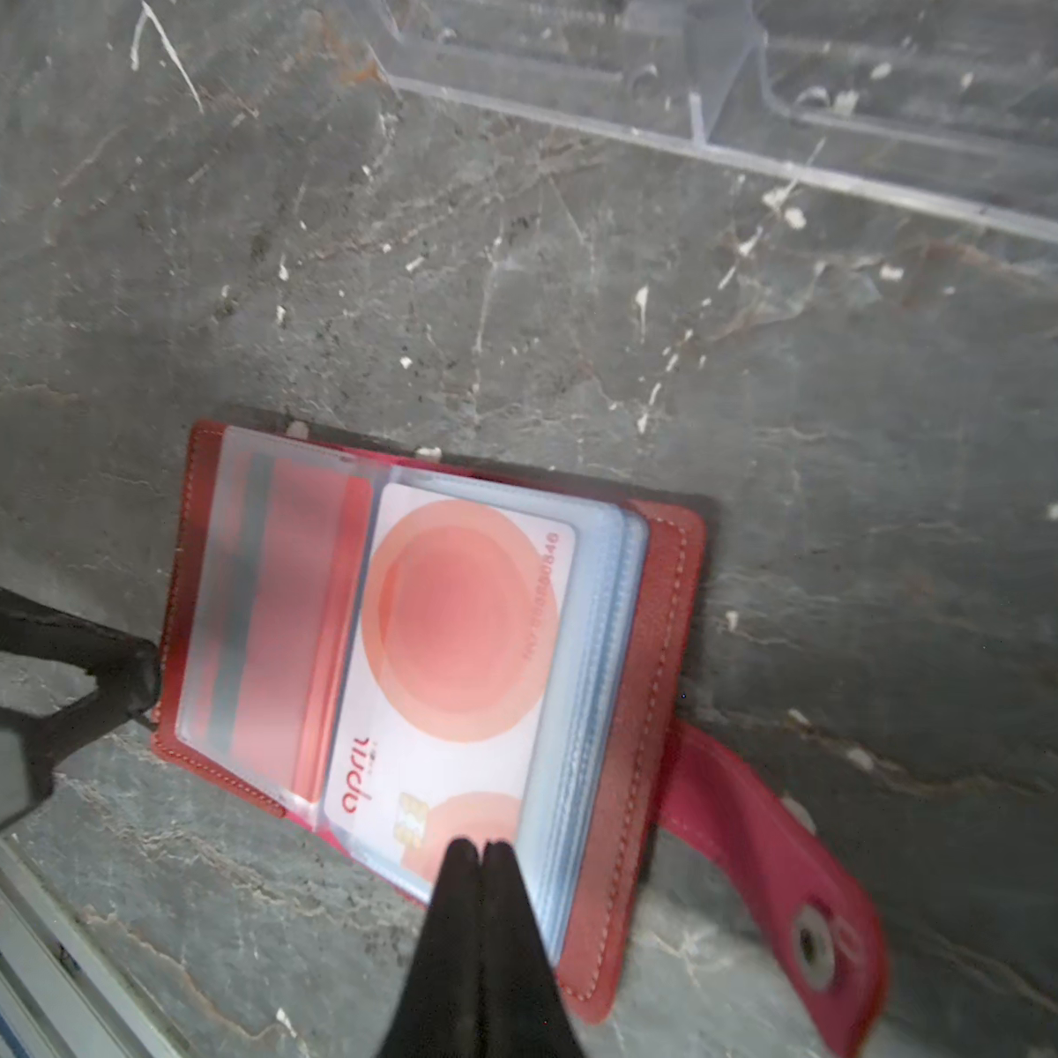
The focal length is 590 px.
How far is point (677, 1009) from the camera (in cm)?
12.4
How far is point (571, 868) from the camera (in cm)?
12.8
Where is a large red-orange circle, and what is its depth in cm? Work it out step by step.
Location: (461, 611)
Opposite edges: (441, 738), (478, 504)
Size in the image = √((478 − 441)² + (738 − 504)²) = 237 px
True size ≈ 5.3 cm
Distance from the camera = focal length × true size / size in the image = 590 × 5.3 / 237 = 13.2 cm
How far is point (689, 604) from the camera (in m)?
0.121
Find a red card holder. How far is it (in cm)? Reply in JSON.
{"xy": [673, 780], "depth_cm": 12.3}
